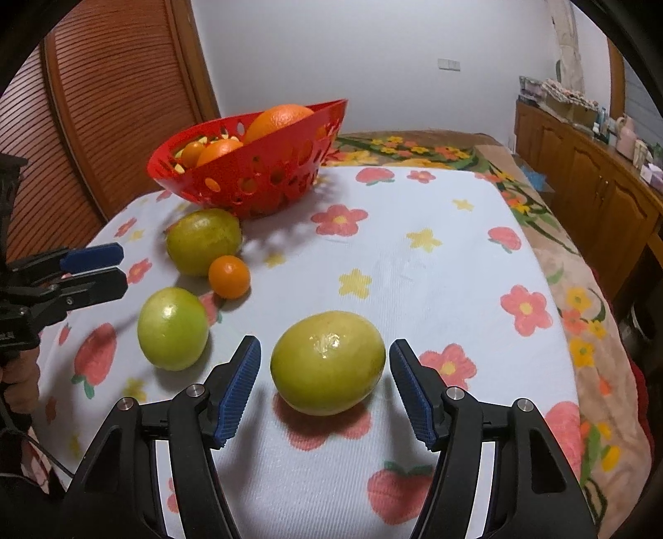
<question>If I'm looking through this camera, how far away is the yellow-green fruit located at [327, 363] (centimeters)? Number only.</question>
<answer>9.7</answer>
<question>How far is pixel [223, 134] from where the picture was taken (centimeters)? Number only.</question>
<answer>34.1</answer>
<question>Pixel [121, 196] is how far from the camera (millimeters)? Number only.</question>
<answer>688</answer>
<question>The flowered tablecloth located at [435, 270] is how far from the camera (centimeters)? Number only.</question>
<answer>18.0</answer>
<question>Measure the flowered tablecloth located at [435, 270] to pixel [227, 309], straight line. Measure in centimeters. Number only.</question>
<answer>16.1</answer>
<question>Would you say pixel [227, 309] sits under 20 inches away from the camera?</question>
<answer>yes</answer>
